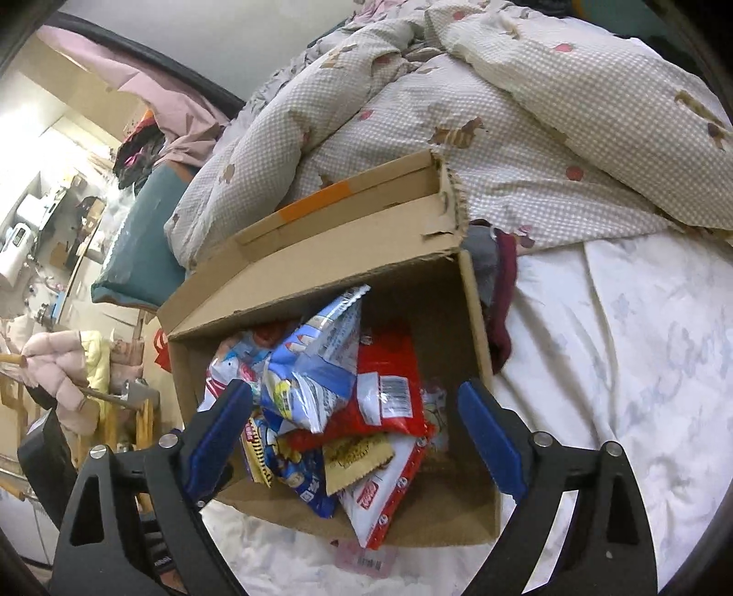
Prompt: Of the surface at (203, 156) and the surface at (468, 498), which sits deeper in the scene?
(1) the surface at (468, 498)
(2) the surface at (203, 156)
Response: 2

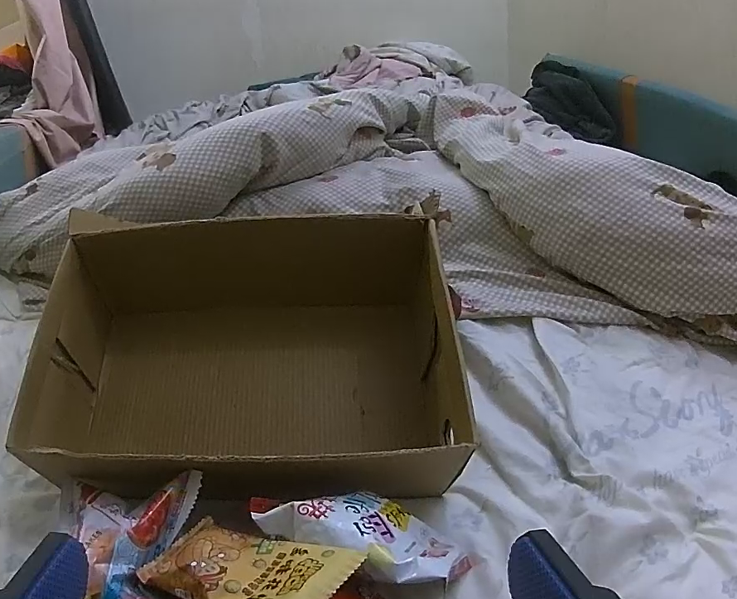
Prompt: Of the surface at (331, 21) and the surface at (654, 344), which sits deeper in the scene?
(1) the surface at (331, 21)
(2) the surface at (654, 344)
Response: 1

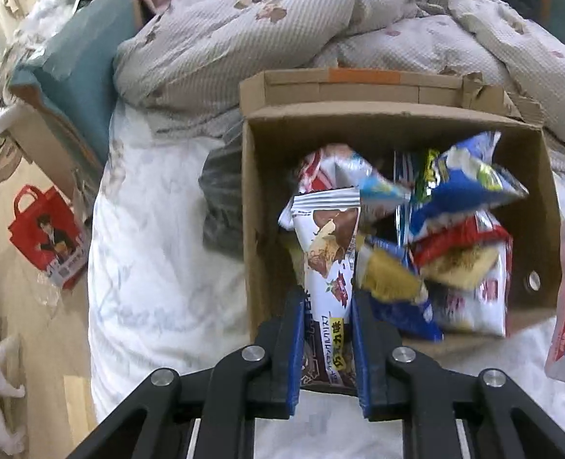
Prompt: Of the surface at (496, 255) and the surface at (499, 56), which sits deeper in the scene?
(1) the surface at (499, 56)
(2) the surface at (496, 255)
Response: 1

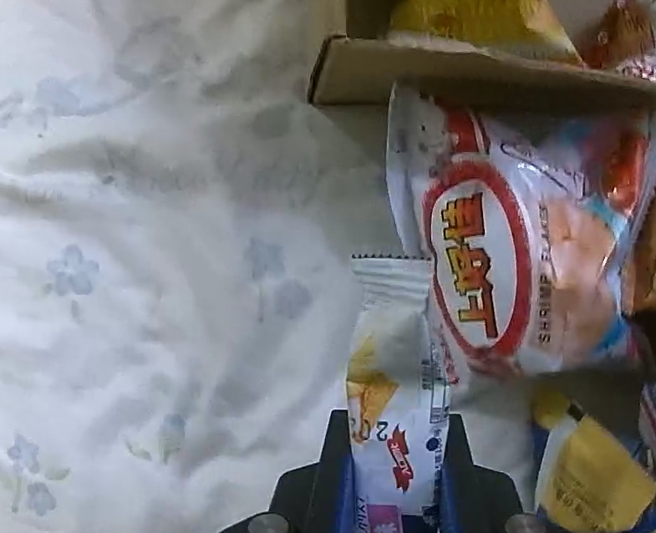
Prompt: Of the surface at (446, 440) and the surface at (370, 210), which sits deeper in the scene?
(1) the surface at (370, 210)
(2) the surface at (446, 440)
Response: 1

